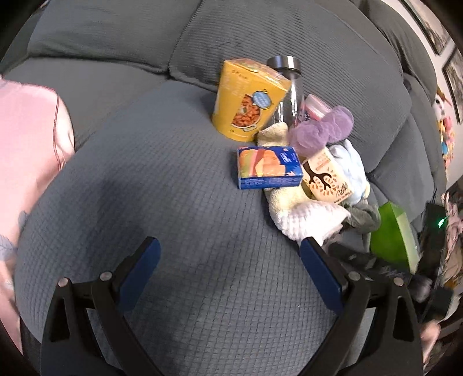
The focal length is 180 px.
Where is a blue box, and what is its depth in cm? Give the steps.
Pixel: (266, 168)
Opposite edges: (237, 168), (300, 166)
Apparent span = √((300 - 237)² + (168 - 166)²) = 63 px
Actual span ≈ 7.2 cm
Depth = focal length · actual span / apparent span = 180 · 7.2 / 63 = 20.6 cm
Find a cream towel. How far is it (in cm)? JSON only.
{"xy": [304, 214], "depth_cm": 17.2}
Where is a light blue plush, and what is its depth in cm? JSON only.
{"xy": [353, 168], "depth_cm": 21.0}
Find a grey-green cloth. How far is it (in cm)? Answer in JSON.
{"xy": [365, 217], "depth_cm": 18.2}
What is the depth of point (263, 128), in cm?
25.4
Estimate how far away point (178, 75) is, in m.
0.34
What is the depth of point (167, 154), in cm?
20.0
